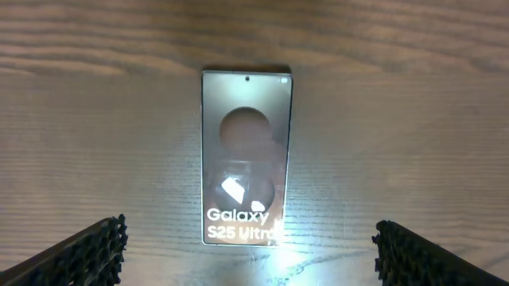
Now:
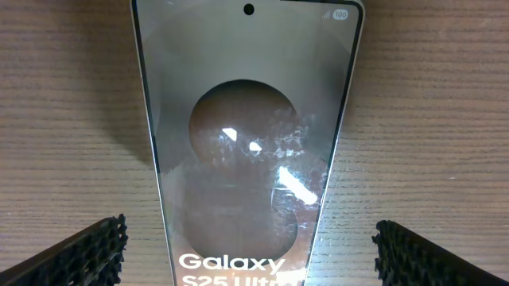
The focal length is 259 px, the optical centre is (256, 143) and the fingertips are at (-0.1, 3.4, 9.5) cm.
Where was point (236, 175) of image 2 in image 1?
[241, 156]
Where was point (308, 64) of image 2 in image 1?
[272, 101]
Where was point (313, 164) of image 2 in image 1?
[279, 149]
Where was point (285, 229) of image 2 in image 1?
[267, 190]
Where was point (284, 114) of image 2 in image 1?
[263, 123]
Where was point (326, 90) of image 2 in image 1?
[281, 112]
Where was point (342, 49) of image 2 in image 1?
[286, 94]
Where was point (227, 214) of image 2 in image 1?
[236, 180]
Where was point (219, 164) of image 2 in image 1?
[234, 150]
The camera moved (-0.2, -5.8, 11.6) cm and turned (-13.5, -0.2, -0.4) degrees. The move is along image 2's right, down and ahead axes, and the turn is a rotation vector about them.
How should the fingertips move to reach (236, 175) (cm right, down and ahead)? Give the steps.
Match in image 1: (241, 156)
Lens distortion: small
Corrected for the turn = (241, 156) rotated by (13.5, 0.2, 0.4) degrees = (242, 94)
Disparity in y = 94 - 175 = -81 px
Pixels from centre = 94 - 143 = -49 px
Depth = (focal length * move down - pixels from centre * move ahead) / disparity = (259 * (-5.8) - (-49) * 11.6) / (-81) = (-1502.2 - (-568.4)) / (-81) = -933.8 / (-81) = 11.5 cm
Right of the camera = (x - centre x) * depth / focal length = (236 - 256) * 11.5 / 259 = -0.9 cm
Down from the camera = (y - centre y) * depth / focal length = (175 - 143) * 11.5 / 259 = 1.4 cm
Offset = (right, down, depth) - fingertips = (-0.9, 1.4, 11.5) - (-0.1, 3.4, 9.5) = (-0.8, -2.0, 2.0) cm
Between the fingers? no
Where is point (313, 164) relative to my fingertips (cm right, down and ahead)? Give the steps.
Match in image 1: (279, 149)
Lens distortion: small
Corrected for the turn = (279, 149) rotated by (13.5, 0.2, 0.4) degrees = (281, 87)
Disparity in y = 87 - 164 = -77 px
Pixels from centre = 87 - 143 = -56 px
Depth = (focal length * move down - pixels from centre * move ahead) / disparity = (259 * (-5.8) - (-56) * 11.6) / (-77) = (-1502.2 - (-649.6)) / (-77) = -852.6 / (-77) = 11.1 cm
Right of the camera = (x - centre x) * depth / focal length = (313 - 256) * 11.1 / 259 = 2.4 cm
Down from the camera = (y - centre y) * depth / focal length = (164 - 143) * 11.1 / 259 = 0.9 cm
Offset = (right, down, depth) - fingertips = (2.4, 0.9, 11.1) - (-0.1, 3.4, 9.5) = (2.5, -2.5, 1.6) cm
Between the fingers? no
